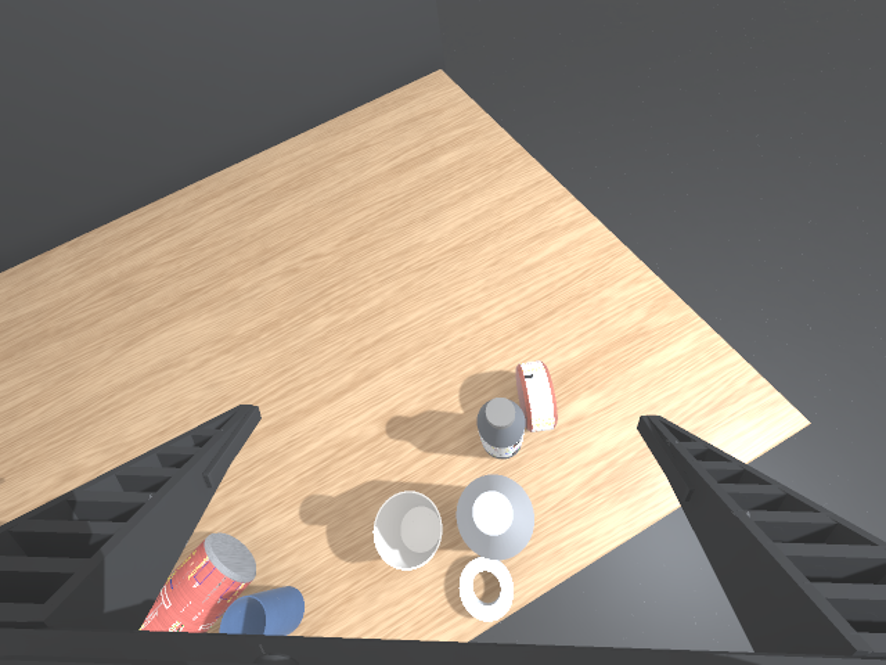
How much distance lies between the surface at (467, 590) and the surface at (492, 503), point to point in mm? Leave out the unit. 201
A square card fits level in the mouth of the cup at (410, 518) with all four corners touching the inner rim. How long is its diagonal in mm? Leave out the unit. 71
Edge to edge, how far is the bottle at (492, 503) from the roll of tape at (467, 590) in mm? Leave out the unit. 6
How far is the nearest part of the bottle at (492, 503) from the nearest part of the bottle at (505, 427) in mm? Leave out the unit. 35
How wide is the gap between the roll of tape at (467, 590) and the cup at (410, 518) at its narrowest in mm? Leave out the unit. 37
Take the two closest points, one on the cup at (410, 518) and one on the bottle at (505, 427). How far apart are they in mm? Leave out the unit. 85
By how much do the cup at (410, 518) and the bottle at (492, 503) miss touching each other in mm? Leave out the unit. 23
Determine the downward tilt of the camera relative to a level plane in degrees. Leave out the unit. 62
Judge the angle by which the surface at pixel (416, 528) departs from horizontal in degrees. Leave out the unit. 0
